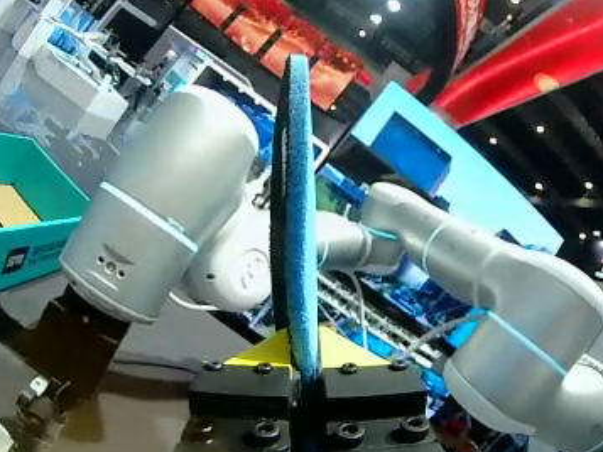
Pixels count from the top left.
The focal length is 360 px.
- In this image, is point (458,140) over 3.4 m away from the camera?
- No.
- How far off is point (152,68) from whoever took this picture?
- Roughly 5.24 m.
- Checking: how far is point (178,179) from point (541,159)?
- Roughly 6.65 m.
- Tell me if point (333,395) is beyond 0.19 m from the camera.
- No.
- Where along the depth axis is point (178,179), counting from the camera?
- Roughly 0.25 m.
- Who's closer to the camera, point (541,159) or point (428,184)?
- Point (428,184).
